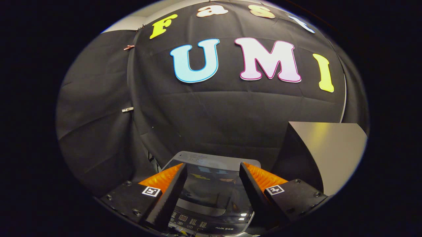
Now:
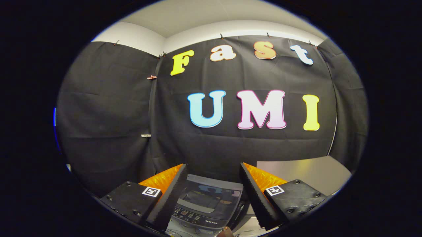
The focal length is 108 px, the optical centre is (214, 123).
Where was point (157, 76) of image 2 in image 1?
[135, 45]
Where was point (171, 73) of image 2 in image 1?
[150, 37]
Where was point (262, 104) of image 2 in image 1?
[269, 52]
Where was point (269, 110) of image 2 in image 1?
[278, 59]
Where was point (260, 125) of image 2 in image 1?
[270, 76]
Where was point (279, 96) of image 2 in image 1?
[288, 48]
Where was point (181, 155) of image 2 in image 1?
[171, 125]
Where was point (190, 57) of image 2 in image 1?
[172, 19]
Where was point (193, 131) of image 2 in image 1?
[181, 90]
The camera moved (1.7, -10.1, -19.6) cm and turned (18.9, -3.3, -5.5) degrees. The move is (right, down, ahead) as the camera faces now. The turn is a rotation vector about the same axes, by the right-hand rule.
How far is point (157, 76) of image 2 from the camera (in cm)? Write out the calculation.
Match in image 1: (135, 45)
Lens distortion: too large to triangulate
Depth by eye: about 103.7 cm
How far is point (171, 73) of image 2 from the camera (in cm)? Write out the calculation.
Match in image 1: (150, 37)
Lens distortion: too large to triangulate
Depth by eye: about 95.9 cm
